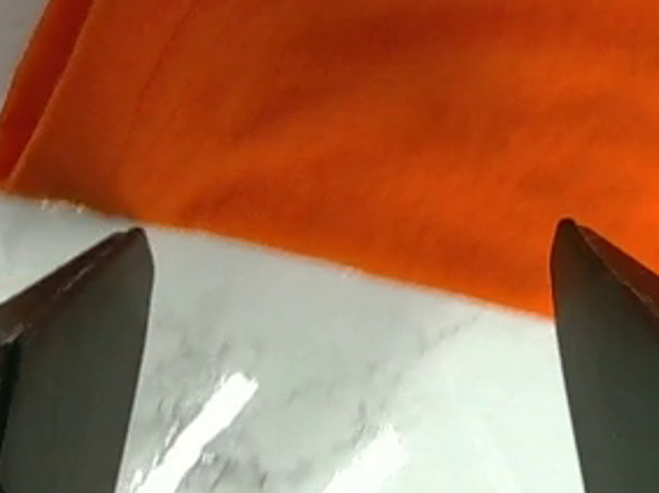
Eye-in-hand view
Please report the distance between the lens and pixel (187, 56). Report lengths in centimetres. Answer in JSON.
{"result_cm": 13.6}

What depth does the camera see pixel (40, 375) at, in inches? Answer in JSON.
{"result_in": 4.1}

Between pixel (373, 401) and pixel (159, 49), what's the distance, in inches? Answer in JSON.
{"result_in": 4.0}

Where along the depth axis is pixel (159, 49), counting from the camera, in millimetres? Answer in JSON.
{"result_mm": 134}

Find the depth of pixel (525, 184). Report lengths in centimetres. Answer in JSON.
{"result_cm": 17.1}

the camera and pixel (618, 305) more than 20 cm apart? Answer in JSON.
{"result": false}

